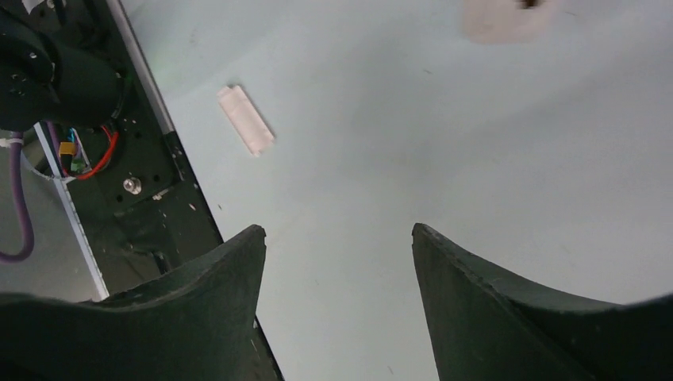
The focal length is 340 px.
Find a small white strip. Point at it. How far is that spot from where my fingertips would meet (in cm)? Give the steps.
Where the fingertips would meet: pixel (338, 231), depth ≈ 14.9 cm
Small white strip: pixel (248, 123), depth ≈ 27.8 cm
Ahead = object depth - fingertip depth = 27.8 - 14.9 = 12.9 cm
Right of the fingertips ≈ -7.3 cm
Down from the fingertips ≈ -7.3 cm
Total distance = √(ahead² + right² + down²) = √(12.9² + (-7.3)² + (-7.3)²) = 16.5 cm
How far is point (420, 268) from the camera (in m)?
0.135
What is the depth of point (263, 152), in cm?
27.6
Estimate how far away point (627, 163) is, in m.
0.228
